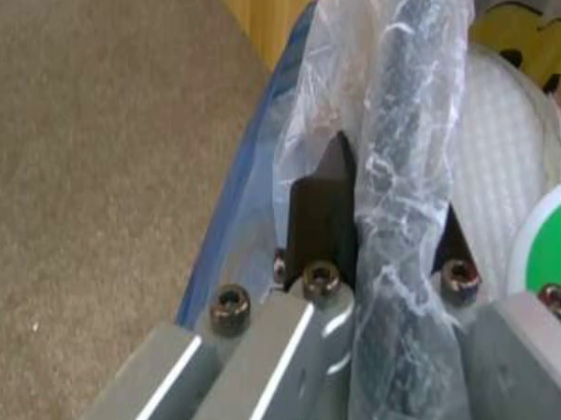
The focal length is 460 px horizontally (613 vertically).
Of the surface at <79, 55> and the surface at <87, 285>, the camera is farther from the surface at <79, 55>.
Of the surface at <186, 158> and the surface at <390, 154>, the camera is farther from the surface at <186, 158>.
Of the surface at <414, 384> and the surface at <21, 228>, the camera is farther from the surface at <21, 228>.
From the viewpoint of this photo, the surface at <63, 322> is 42.4 cm away.
